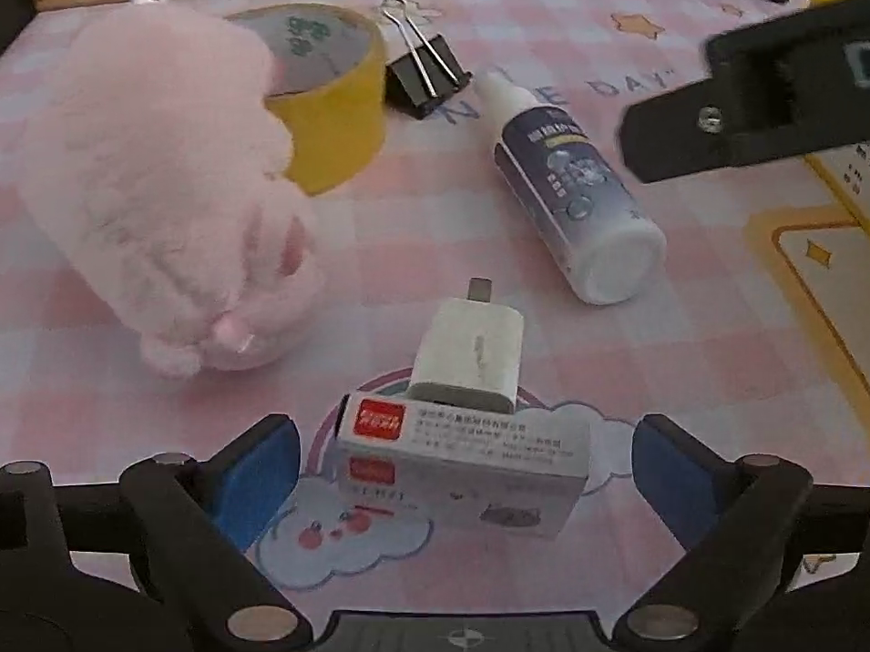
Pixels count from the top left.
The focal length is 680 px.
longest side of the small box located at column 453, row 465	5.4 cm.
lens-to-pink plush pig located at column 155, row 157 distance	14.8 cm.
